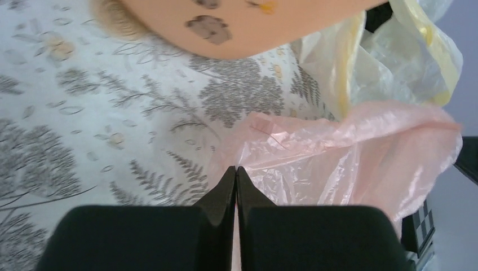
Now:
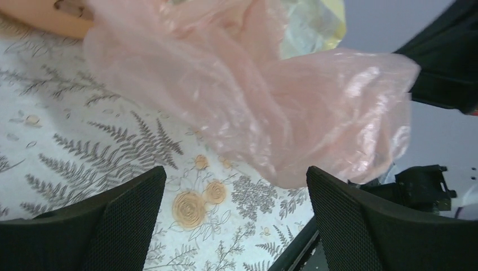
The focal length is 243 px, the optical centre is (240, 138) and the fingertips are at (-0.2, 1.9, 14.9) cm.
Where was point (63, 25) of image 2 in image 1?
[182, 39]
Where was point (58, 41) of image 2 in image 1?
[166, 49]
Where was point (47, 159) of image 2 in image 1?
[117, 189]
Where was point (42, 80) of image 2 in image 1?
[139, 92]
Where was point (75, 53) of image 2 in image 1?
[178, 67]
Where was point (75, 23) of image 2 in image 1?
[196, 41]
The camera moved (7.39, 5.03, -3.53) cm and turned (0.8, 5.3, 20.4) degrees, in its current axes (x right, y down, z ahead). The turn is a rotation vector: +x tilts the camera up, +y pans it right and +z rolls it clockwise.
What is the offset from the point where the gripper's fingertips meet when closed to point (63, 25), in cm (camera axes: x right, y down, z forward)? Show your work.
In image 1: (182, 39)
Lens distortion: small
With the camera's turn undone = (182, 39) rotated by (-0.8, -5.3, -20.4) degrees = (127, 71)
Shift in x = 127 - 63 = 64 px
Pixels from centre = 127 - 240 = -113 px
Depth = (focal length * move right - pixels from centre * move ahead) / shift = (243 * 7.39 - (-113) * (-3.53)) / 64 = (1795.77 - 398.89) / 64 = 1396.88 / 64 = 21.8 cm
Right of the camera ~ -16.1 cm
Down from the camera ~ -10.3 cm
Offset = (right, down, depth) - fingertips = (-16.1, -10.3, 21.8) - (-0.2, 1.9, 14.9) = (-15.9, -12.2, 6.9) cm
Between the fingers? no
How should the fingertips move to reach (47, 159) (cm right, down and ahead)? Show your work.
In image 1: (117, 189)
Lens distortion: small
With the camera's turn undone = (117, 189) rotated by (-0.8, -5.3, -20.4) degrees = (115, 241)
Shift in y = 241 - 159 = 82 px
Pixels from centre = 241 - 138 = 103 px
Depth = (focal length * move down - pixels from centre * move ahead) / shift = (243 * 5.03 - 103 * (-3.53)) / 82 = (1222.29 - (-363.59)) / 82 = 1585.88 / 82 = 19.3 cm
Right of the camera ~ -15.6 cm
Down from the camera ~ 1.7 cm
Offset = (right, down, depth) - fingertips = (-15.6, 1.7, 19.3) - (-0.2, 1.9, 14.9) = (-15.4, -0.2, 4.4) cm
Between the fingers? no
